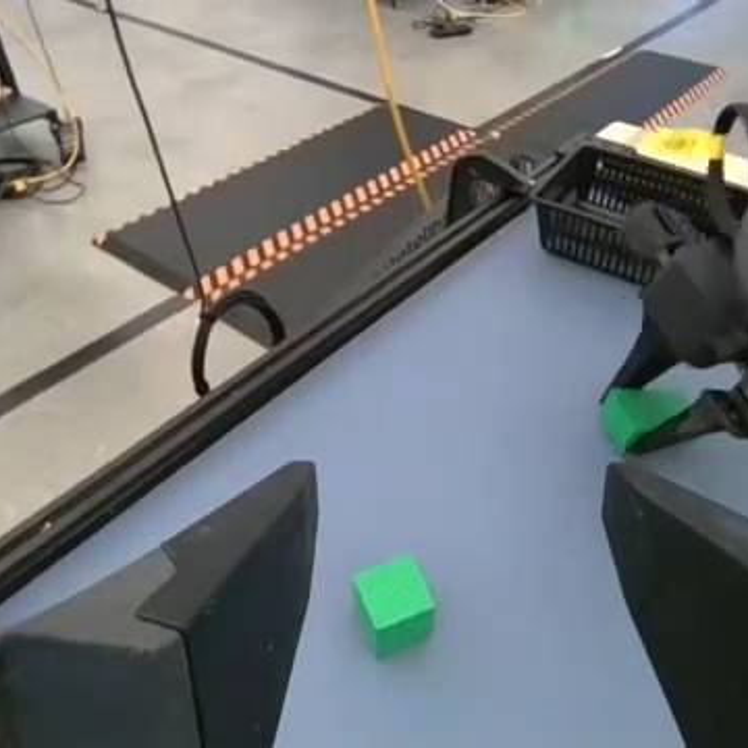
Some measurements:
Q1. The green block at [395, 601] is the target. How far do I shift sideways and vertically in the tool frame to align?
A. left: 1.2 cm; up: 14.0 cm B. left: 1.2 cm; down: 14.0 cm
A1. B

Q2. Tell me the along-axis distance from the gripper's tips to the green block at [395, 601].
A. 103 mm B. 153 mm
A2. B

